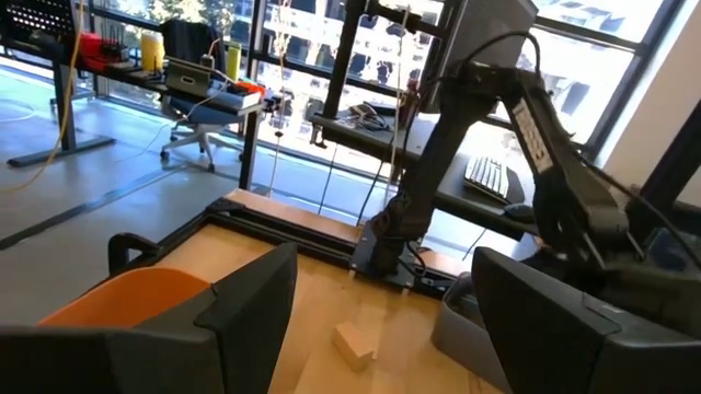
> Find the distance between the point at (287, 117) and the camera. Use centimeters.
347.4 cm
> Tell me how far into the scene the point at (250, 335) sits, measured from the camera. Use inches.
2.8 in
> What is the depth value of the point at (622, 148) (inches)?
116.4 in
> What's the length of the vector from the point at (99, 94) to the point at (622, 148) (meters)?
5.124 m
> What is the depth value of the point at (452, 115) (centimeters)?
53.9 cm
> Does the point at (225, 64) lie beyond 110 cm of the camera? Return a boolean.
True
